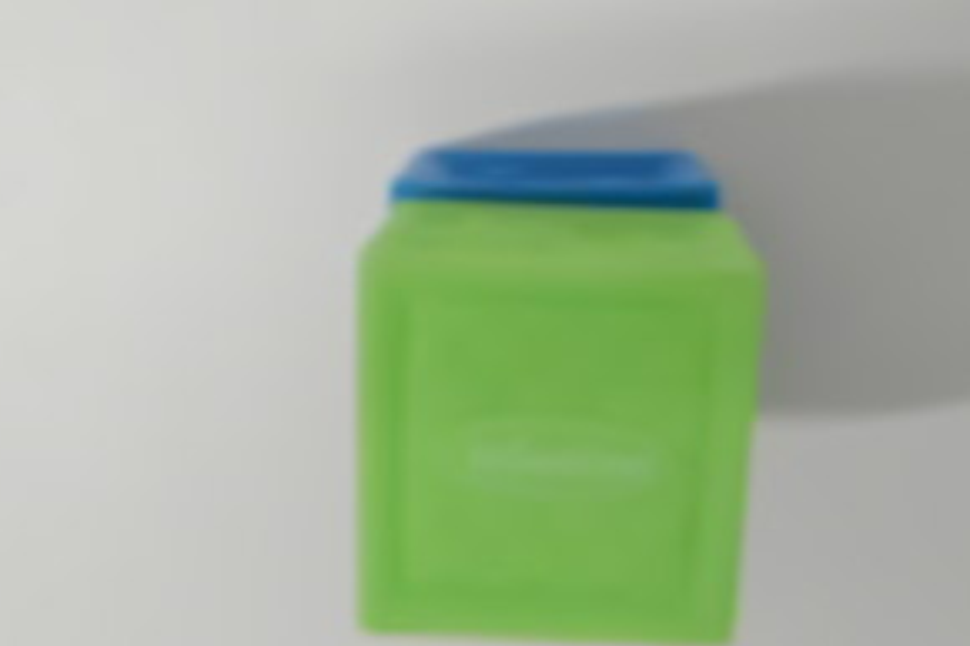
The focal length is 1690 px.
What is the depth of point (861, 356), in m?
0.329
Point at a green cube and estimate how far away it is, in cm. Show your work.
Pixel: (560, 323)
Opposite edges: (362, 398), (754, 398)
Span in pixels = 754 − 362 = 392 px
Real span ≈ 5.3 cm
Distance = focal length × real span ÷ span in pixels = 1690 × 5.3 ÷ 392 = 22.8 cm
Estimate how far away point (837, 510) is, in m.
0.338
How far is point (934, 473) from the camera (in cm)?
33.6
